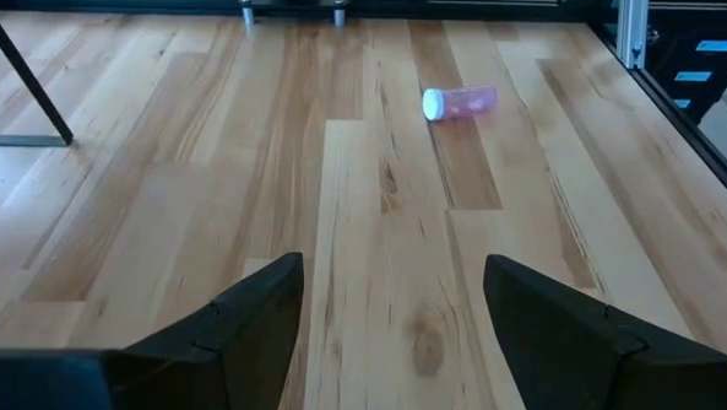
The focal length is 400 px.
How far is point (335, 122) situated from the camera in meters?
0.345

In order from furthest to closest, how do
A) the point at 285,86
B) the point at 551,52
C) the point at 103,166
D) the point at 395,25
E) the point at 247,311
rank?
the point at 395,25 → the point at 551,52 → the point at 285,86 → the point at 103,166 → the point at 247,311

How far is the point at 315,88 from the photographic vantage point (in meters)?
0.379

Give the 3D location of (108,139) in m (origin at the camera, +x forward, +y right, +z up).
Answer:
(0.323, -0.209, 0.054)

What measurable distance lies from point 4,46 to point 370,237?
268mm

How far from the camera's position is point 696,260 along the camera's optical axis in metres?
0.259

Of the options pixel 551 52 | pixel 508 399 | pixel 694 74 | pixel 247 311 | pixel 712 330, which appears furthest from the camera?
pixel 694 74

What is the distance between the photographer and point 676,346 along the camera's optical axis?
6.0cm

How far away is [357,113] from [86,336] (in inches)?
9.96

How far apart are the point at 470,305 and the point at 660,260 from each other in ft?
0.449

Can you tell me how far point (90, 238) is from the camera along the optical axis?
258 mm

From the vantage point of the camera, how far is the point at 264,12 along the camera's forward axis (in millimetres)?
461

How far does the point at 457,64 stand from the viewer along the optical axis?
1.363ft

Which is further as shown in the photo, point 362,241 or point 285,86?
point 285,86

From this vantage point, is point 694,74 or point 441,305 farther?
point 694,74

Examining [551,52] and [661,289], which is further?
[551,52]

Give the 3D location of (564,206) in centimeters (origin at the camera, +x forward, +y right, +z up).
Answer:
(28.8, 14.7, -0.1)

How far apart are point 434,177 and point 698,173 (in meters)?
0.214

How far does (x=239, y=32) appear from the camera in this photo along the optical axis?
44.9 centimetres

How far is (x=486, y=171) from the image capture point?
0.310 metres

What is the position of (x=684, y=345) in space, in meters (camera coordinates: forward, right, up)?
(0.061, 0.050, -0.022)

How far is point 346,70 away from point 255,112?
0.350 ft

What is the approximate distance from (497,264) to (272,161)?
0.791 feet
